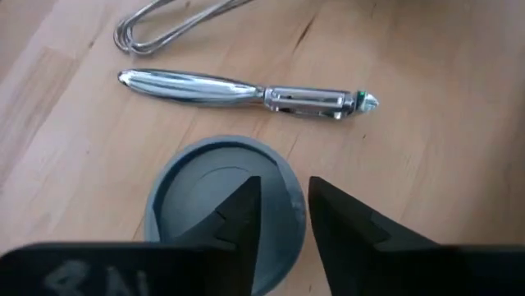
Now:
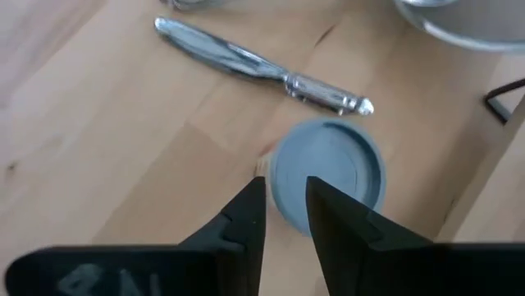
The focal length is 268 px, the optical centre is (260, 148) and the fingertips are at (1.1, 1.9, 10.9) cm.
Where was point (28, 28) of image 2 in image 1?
[12, 115]
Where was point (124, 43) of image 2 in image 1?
[96, 105]
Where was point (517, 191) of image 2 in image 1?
out of view
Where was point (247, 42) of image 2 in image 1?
[217, 67]
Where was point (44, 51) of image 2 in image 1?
[28, 133]
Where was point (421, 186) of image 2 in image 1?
[479, 183]
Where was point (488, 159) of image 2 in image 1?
out of view
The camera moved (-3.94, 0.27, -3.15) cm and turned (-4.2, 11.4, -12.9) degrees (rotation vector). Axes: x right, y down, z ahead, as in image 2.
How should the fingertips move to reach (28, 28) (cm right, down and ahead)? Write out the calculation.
In image 1: (12, 115)
Lens distortion: small
Without the rotation = (12, 115) rotated by (4.2, -11.4, 12.9) degrees = (-97, 7)
Shift in x = -97 - 28 = -125 px
Pixels from centre = -97 - 260 = -357 px
Depth = (focal length * move right - pixels from centre * move ahead) / shift = (268 * (-3.94) - (-357) * (-3.15)) / (-125) = (-1055.92 - 1124.55) / (-125) = -2180.47 / (-125) = 17.4 cm
Right of the camera ~ -15.3 cm
Down from the camera ~ -7.9 cm
Offset = (right, down, depth) - fingertips = (-15.3, -7.9, 17.4) - (1.1, 1.9, 10.9) = (-16.4, -9.8, 6.5) cm
Is that point where the fingertips would close? no
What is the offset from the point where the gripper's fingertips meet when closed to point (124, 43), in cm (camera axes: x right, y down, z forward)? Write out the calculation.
In image 1: (96, 105)
Lens distortion: small
Without the rotation = (96, 105) rotated by (4.2, -11.4, 12.9) degrees = (27, 27)
Shift in x = 27 - 124 = -97 px
Pixels from centre = 27 - 260 = -233 px
Depth = (focal length * move right - pixels from centre * move ahead) / shift = (268 * (-3.94) - (-233) * (-3.15)) / (-97) = (-1055.92 - 733.95) / (-97) = -1789.87 / (-97) = 18.5 cm
Right of the camera = (x - centre x) * depth / focal length = (124 - 260) * 18.5 / 268 = -9.4 cm
Down from the camera = (y - centre y) * depth / focal length = (43 - 148) * 18.5 / 268 = -7.2 cm
Offset = (right, down, depth) - fingertips = (-9.4, -7.2, 18.5) - (1.1, 1.9, 10.9) = (-10.5, -9.1, 7.6) cm
Is that point where the fingertips would close? no
